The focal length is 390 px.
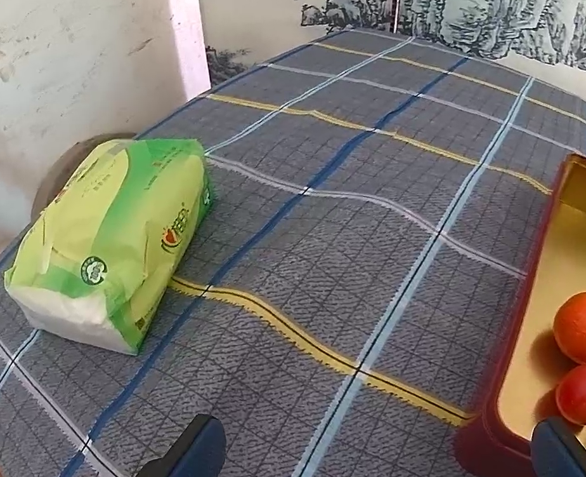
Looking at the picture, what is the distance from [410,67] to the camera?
0.474m

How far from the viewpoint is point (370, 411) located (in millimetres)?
165

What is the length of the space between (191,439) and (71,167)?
36.12 inches

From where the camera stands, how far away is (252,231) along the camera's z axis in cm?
25.8

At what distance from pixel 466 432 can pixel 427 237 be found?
13.1cm

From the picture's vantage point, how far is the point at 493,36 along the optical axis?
22.22 inches

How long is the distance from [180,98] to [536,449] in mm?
1108

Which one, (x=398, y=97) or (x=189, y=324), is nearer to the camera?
(x=189, y=324)

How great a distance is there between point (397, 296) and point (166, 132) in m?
0.290

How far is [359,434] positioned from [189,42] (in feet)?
3.367

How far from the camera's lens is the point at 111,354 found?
0.201 m

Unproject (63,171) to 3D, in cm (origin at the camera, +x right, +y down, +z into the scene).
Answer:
(-54.8, -17.8, 79.8)

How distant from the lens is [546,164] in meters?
0.303

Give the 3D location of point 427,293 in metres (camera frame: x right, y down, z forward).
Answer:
(0.076, 0.031, 0.210)

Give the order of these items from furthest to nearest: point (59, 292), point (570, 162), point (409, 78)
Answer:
point (409, 78) > point (570, 162) > point (59, 292)

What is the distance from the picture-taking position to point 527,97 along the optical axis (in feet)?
1.377

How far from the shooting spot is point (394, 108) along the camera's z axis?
0.378m

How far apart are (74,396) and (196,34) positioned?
945 millimetres

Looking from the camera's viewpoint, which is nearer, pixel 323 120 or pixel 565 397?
pixel 565 397

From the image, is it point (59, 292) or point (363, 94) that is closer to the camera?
point (59, 292)

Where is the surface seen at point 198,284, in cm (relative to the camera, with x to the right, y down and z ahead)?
(-5.7, 2.6, 22.9)

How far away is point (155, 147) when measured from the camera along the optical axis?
246mm

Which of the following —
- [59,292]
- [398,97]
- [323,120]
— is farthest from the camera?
[398,97]
